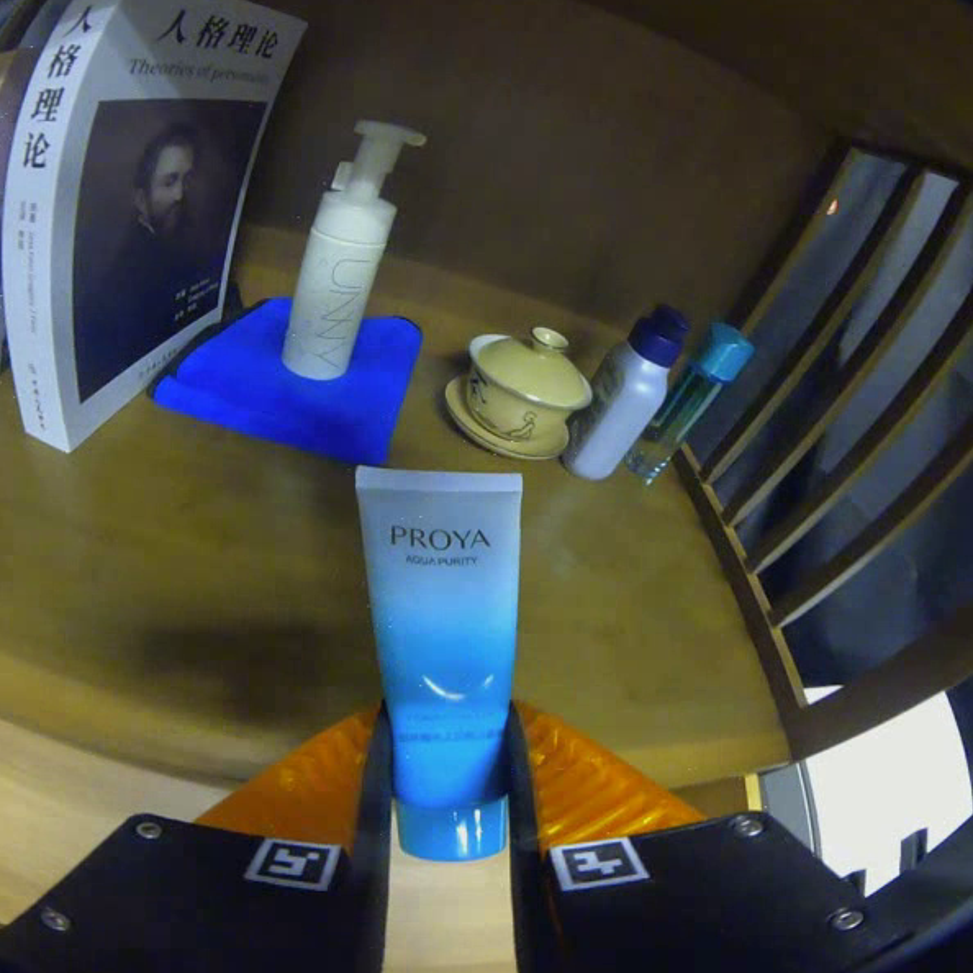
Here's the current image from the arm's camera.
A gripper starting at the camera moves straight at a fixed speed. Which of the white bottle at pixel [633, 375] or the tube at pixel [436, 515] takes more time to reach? the white bottle
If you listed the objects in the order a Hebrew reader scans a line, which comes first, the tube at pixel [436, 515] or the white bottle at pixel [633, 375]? the white bottle
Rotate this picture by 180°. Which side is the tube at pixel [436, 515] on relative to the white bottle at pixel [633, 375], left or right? right
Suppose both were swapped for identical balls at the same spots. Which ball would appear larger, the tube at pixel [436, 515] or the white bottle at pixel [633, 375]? the tube
